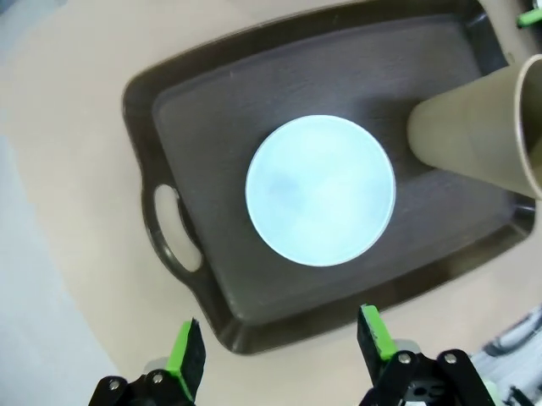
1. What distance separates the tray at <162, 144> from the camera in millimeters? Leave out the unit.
266
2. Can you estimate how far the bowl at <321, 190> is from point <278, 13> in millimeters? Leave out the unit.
174
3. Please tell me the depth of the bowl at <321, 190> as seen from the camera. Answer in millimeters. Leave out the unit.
255
